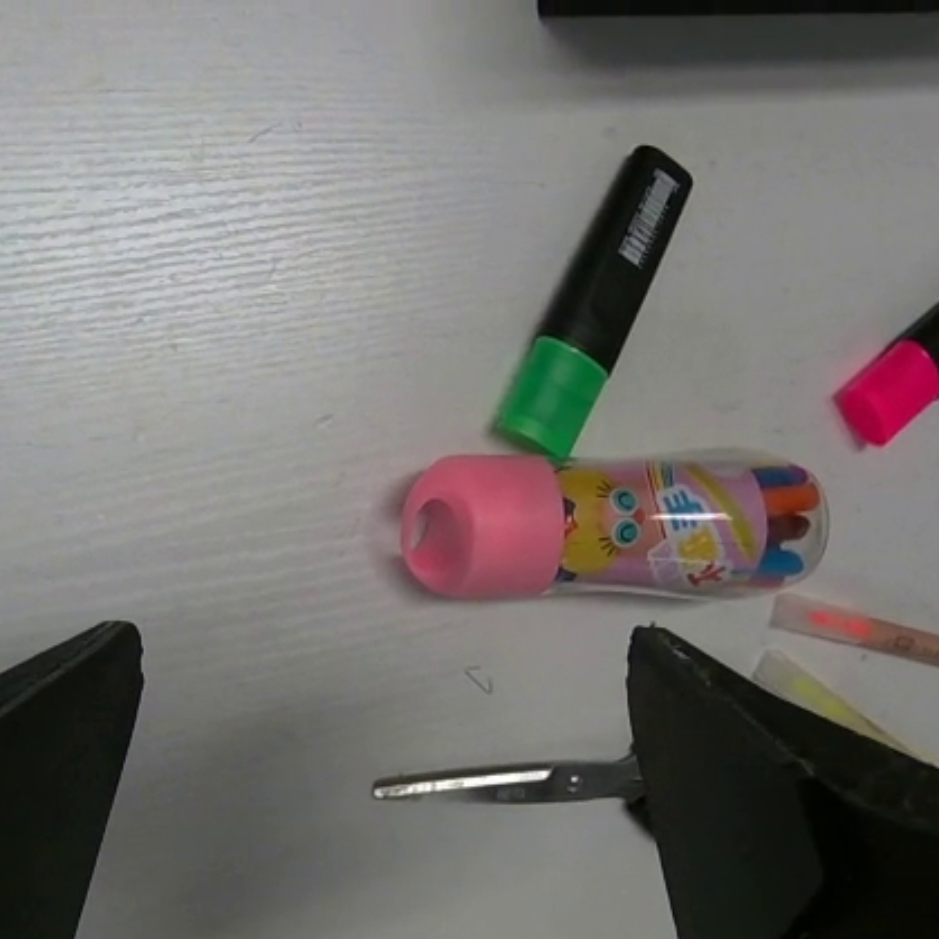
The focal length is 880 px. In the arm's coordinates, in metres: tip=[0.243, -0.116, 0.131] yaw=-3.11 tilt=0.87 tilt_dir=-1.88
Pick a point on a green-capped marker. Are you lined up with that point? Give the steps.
Green-capped marker: pixel (594, 308)
Spot straight below the gripper: (249, 571)
Gap right in the image: about 0.107 m
Gap up in the image: about 0.081 m
Image right, in the arm's axes = (cos(yaw), sin(yaw)) = (cos(-3.11), sin(-3.11)) = (-1.000, -0.032)
Image up, in the arm's axes = (-sin(yaw), cos(yaw)) = (0.032, -1.000)
Move = gap right * image right + gap up * image up = 0.107 * (-1.000, -0.032) + 0.081 * (0.032, -1.000) = (-0.104, -0.084) m
Goal = tip + move = (0.243, -0.116) + (-0.104, -0.084) = (0.139, -0.200) m
Distance to move = sqrt((-0.104)^2 + (-0.084)^2) = 0.134 m
Lined up (within 0.02 m)? 0.134 >= 0.02, so no
